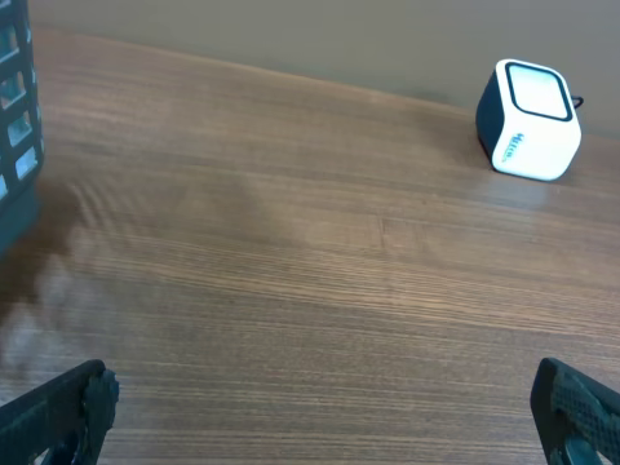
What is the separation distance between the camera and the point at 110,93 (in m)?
0.437

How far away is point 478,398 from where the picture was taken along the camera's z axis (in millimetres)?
245

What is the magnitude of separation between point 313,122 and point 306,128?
0.061 feet

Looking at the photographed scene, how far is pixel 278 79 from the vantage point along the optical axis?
54.0 cm

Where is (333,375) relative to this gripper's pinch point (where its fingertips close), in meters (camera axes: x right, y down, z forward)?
(0.012, 0.048, 0.145)

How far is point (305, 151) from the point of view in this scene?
1.373 ft

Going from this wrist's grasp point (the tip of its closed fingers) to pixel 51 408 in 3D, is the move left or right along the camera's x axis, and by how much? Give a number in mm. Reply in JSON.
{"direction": "left", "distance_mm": 49}

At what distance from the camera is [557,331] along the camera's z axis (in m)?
0.296

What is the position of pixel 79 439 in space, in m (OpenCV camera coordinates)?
(-0.046, 0.042, 0.085)

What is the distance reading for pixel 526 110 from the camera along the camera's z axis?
0.435m

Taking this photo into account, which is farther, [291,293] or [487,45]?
[487,45]

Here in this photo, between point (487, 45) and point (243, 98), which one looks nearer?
point (243, 98)

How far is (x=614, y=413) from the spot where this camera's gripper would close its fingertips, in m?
0.056

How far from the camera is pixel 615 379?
272 millimetres

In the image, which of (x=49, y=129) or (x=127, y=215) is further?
(x=49, y=129)

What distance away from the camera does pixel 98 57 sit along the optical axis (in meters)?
0.495

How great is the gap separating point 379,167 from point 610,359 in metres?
0.251

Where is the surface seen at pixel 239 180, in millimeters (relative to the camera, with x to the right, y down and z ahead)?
(-60, -45, 364)

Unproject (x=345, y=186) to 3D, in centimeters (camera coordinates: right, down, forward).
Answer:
(3.3, -4.2, 38.5)

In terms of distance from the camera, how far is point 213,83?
0.497m

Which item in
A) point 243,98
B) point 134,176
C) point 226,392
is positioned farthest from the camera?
point 243,98

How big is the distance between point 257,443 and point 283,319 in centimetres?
7.6

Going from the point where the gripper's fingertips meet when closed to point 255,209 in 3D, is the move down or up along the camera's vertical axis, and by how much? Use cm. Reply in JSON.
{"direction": "up", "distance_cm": 5.2}

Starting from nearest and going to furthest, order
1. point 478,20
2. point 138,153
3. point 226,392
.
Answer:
point 226,392 < point 138,153 < point 478,20

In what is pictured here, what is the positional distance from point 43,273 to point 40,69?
0.991ft

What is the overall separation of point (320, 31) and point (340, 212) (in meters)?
0.306

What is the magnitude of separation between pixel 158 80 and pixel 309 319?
1.159 feet
